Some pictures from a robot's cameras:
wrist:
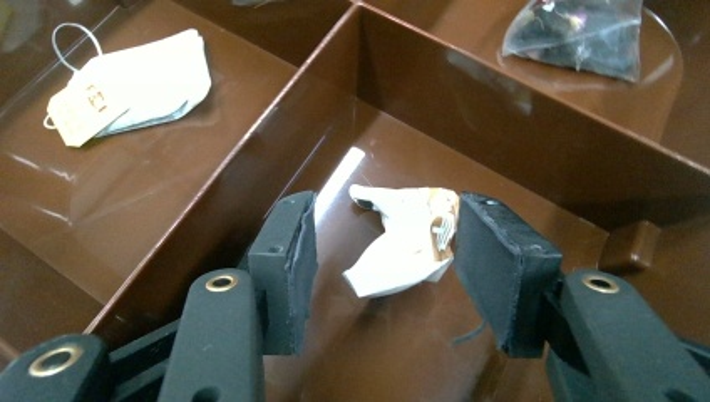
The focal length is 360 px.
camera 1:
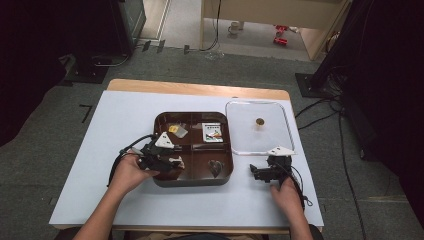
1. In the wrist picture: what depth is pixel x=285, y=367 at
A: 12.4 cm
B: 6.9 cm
A
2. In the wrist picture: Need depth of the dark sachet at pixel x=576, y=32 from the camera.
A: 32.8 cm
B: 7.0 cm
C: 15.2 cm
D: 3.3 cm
C
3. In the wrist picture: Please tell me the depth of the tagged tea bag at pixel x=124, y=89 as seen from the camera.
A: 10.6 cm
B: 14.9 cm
B
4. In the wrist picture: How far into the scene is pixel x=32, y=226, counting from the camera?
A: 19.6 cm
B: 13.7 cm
B
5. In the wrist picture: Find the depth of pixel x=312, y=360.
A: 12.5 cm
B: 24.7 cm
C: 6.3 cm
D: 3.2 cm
A
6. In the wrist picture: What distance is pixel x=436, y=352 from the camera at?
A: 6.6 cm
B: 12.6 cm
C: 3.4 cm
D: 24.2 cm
B
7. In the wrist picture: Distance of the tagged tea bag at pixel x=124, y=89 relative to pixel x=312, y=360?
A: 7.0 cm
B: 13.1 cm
B
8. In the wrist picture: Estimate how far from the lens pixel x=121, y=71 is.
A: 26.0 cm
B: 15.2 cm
B
